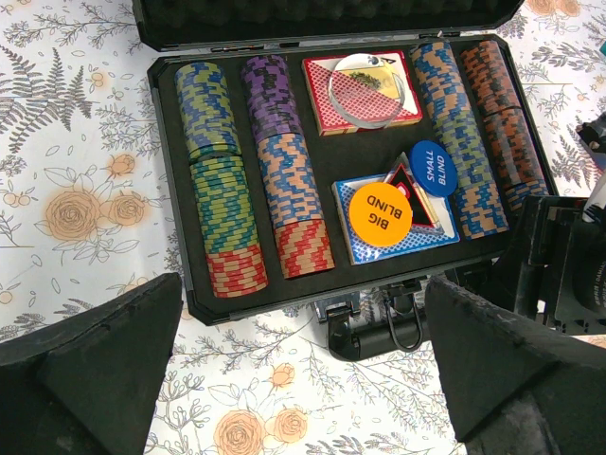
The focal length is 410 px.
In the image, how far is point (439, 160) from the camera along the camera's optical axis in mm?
329

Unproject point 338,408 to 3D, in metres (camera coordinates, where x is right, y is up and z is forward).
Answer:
(0.030, -0.150, 0.336)

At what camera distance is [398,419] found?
34.4 cm

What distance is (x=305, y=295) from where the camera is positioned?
0.298m

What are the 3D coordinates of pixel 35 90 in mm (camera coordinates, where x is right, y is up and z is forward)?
(-225, 115, 342)

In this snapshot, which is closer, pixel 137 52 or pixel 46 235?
pixel 46 235

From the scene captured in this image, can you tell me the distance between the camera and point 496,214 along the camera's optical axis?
0.326m

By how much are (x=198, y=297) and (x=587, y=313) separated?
27.4 centimetres

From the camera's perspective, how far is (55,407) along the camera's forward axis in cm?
7.5

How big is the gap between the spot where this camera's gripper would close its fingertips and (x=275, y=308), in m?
0.149

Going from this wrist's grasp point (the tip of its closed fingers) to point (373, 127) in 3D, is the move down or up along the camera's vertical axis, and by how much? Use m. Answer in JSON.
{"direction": "up", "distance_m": 0.101}

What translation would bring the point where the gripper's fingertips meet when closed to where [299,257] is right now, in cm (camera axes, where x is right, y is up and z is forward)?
(-0.1, -0.1, 13.9)

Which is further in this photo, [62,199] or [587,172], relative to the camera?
[587,172]

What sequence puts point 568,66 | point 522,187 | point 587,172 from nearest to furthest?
point 522,187 → point 587,172 → point 568,66

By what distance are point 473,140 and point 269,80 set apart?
0.174 meters

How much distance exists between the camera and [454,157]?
0.338 m

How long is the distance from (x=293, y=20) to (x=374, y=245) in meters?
0.197

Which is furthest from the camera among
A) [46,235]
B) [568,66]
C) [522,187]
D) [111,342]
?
[568,66]

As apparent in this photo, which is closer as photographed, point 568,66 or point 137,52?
point 137,52

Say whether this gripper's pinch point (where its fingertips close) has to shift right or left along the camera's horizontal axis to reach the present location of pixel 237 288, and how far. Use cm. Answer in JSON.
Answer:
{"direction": "left", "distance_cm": 4.4}

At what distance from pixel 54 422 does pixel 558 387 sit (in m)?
0.091

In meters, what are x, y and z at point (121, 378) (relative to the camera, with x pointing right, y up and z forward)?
(-0.046, -0.038, 0.102)

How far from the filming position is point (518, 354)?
81 millimetres

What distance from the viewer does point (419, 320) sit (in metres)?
0.340

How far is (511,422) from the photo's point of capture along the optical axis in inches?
3.32

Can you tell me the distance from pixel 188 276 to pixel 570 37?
0.519m

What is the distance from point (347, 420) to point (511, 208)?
229 mm
